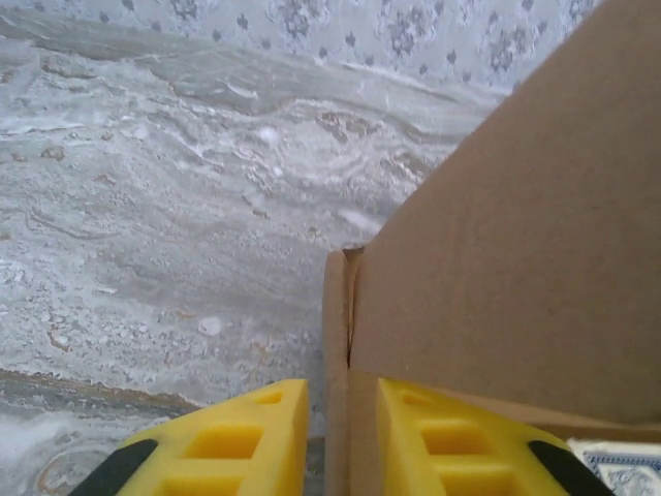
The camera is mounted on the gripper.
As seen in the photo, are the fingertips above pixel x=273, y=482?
Yes.

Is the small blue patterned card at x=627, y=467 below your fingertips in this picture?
Yes.

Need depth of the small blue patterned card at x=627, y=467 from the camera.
About 154 mm.

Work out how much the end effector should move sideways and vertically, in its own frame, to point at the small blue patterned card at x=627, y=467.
Right: 110 mm / down: 70 mm.

